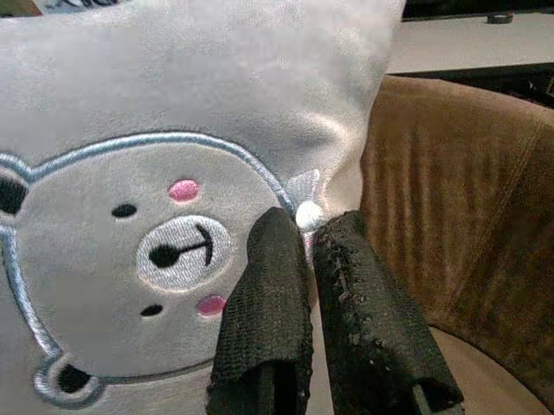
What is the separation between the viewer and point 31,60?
0.094m

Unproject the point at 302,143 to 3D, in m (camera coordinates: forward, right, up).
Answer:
(0.114, 0.008, 0.020)

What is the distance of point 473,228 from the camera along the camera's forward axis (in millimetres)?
420

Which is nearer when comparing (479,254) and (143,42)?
(143,42)

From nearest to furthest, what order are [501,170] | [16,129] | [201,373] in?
[16,129]
[201,373]
[501,170]

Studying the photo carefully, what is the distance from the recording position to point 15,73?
0.305 feet

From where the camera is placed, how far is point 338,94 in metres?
0.119

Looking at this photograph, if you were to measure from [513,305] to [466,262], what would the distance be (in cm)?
6.6

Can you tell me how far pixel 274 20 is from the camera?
108 millimetres

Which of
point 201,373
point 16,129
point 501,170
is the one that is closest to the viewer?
point 16,129

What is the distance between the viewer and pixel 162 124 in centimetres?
10.1

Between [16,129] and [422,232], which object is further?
[422,232]

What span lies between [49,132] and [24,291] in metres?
0.045

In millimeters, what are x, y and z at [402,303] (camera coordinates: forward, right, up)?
(63, 23, -18)

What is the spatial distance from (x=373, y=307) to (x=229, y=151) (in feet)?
0.216

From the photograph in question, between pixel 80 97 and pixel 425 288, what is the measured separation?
1.526 ft

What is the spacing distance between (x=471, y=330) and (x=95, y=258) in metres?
0.483

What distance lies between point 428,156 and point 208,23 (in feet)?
1.281

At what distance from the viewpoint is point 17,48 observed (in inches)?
3.68

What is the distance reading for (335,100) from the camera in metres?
0.118

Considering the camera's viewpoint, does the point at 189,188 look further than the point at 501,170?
No

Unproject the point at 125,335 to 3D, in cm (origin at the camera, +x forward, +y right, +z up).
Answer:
(11.1, -4.8, -4.2)

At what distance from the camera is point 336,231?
0.088 metres
